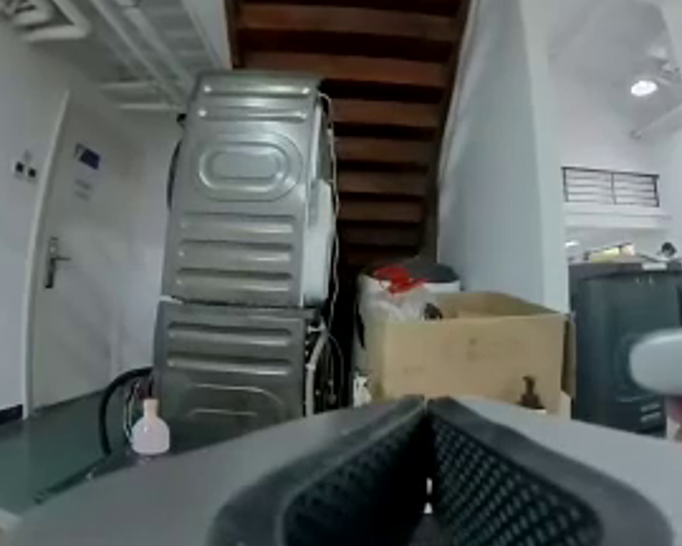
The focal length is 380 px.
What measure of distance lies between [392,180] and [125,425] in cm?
220.9

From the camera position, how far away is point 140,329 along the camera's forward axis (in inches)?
140.27

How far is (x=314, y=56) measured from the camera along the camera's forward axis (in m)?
1.968

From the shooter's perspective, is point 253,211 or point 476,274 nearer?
point 253,211

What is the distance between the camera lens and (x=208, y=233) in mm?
1290

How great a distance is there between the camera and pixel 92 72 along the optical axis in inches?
96.71

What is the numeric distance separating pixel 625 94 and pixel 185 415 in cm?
412.8

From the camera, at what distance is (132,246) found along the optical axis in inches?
133.55

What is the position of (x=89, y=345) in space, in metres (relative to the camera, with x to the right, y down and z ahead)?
(-1.973, 0.596, 2.867)

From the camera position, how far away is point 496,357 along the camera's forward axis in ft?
3.119

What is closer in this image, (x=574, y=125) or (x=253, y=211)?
(x=253, y=211)

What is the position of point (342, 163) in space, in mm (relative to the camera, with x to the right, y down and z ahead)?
(-6, -754, 2566)

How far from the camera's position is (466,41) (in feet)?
5.635

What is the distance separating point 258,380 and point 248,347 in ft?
0.363

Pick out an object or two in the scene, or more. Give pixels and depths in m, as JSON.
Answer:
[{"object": "bottle", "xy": [150, 430], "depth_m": 0.794}]

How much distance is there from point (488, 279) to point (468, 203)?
1.880ft

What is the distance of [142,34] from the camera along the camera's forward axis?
1958 millimetres

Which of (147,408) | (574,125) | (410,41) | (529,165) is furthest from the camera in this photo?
(574,125)
